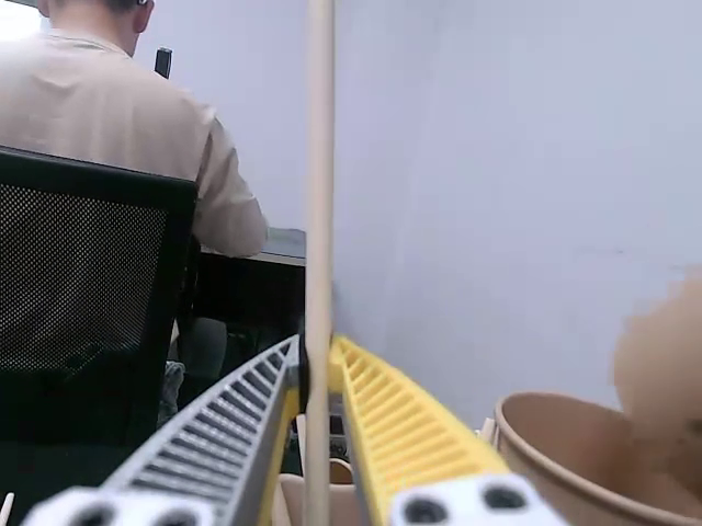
In the real scene, the spot at (x=108, y=265) and the spot at (x=281, y=178) are separated by 1.22 m, point to point.
The real-world distance between the spot at (x=178, y=22) and the spot at (x=147, y=326) is approximately 1.35 m.
The distance from the camera to the spot at (x=225, y=439) is 0.09 m.
